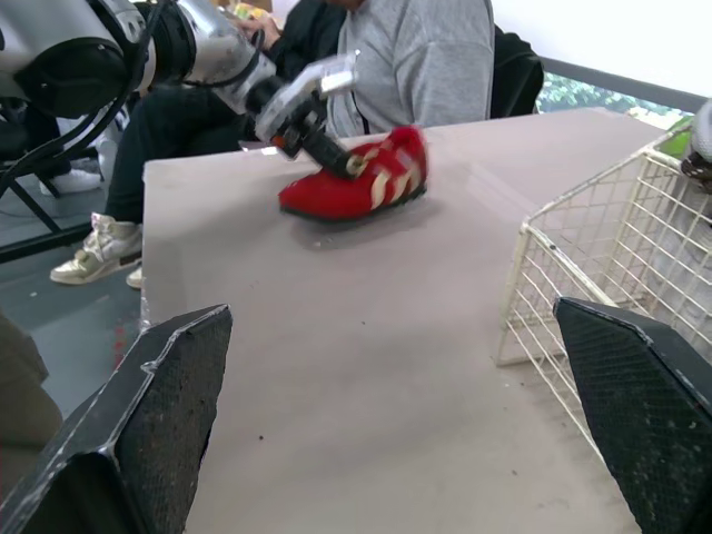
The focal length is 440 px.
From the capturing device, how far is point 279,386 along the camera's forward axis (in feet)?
0.856

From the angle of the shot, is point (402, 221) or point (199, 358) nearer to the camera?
point (199, 358)

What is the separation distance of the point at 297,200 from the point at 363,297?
12.8 cm

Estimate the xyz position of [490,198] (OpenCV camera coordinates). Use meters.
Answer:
(0.142, -0.075, 0.456)

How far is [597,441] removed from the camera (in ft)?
0.274

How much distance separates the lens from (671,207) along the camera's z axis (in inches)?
9.07

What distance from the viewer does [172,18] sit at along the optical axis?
0.336 meters

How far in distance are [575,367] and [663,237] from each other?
19.8cm

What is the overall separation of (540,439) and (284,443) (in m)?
0.137

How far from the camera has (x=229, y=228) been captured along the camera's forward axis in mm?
417

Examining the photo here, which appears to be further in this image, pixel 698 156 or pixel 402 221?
pixel 402 221

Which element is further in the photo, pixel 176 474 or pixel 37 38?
pixel 37 38

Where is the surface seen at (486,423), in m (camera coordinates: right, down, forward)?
(0.073, 0.085, 0.239)

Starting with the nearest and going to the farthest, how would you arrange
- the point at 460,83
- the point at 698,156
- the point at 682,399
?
1. the point at 682,399
2. the point at 698,156
3. the point at 460,83

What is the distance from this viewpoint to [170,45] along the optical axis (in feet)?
1.113

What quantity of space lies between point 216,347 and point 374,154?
35.8 centimetres

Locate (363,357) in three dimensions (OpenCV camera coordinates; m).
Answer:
(0.005, 0.056, 0.279)

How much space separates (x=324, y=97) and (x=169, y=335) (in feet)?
1.235

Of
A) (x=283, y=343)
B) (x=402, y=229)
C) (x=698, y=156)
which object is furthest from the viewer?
(x=402, y=229)

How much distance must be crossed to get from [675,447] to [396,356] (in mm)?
219

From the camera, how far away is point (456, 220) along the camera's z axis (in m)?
0.421

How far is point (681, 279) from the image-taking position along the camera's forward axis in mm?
239

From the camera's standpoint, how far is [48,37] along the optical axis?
0.267 m
